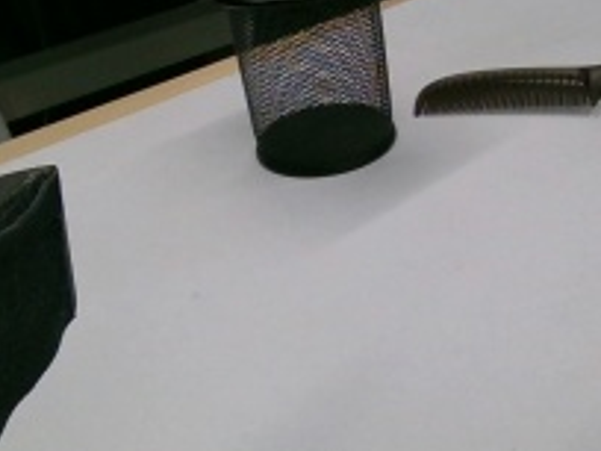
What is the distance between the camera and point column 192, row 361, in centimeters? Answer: around 25 cm
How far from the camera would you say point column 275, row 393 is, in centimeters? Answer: around 23 cm
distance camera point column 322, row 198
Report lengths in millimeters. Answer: around 332 mm
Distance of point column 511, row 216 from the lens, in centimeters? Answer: around 29 cm
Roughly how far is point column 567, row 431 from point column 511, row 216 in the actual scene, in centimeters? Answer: around 12 cm
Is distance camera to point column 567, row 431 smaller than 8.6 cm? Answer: no
